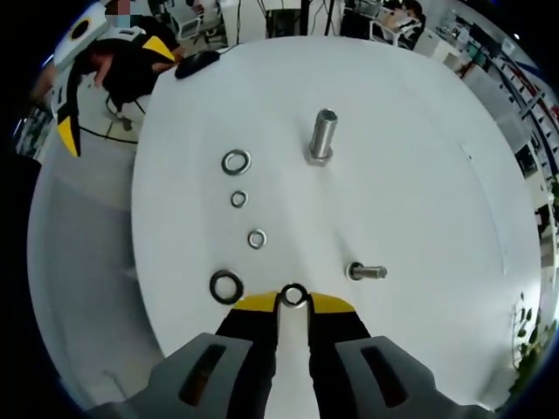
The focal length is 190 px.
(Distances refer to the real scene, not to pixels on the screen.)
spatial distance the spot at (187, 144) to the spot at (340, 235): 22.2 cm
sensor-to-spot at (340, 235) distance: 17.7 cm
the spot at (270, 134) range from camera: 21.3 cm
